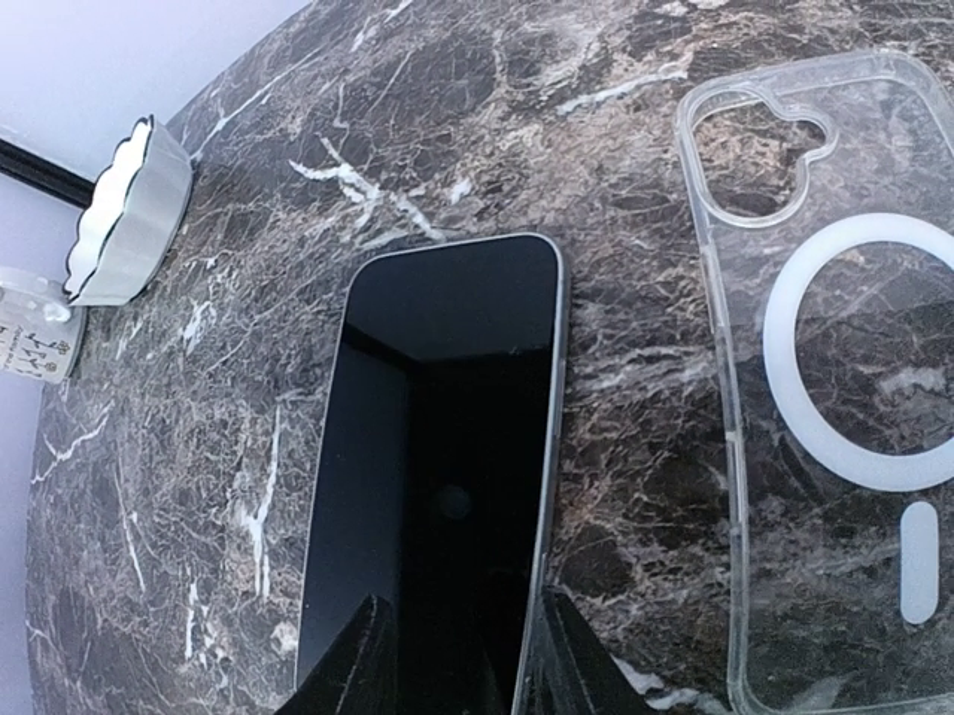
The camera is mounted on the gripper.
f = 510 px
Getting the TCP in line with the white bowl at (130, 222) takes 20 centimeters left and 5 centimeters up.
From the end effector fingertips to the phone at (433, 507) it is 4 centimeters.
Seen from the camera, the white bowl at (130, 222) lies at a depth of 25 centimeters.
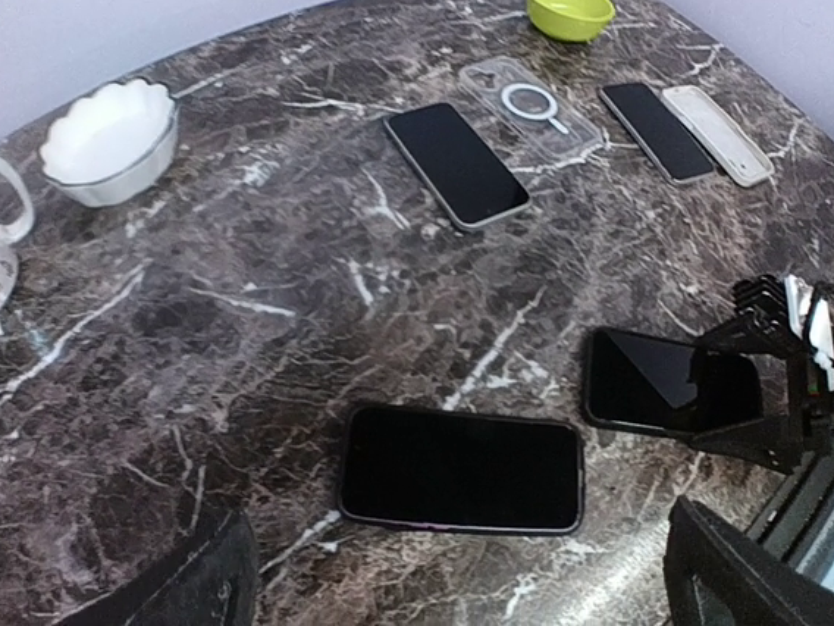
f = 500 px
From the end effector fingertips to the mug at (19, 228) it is 43 centimeters.
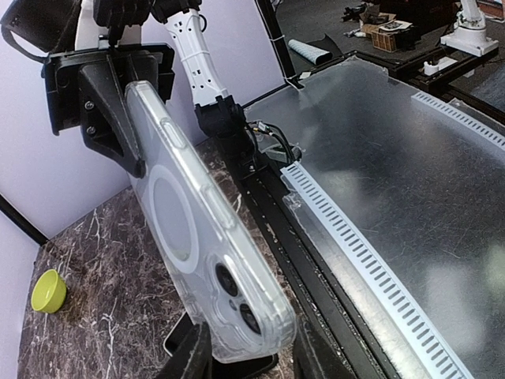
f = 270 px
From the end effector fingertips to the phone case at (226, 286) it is 2 centimeters.
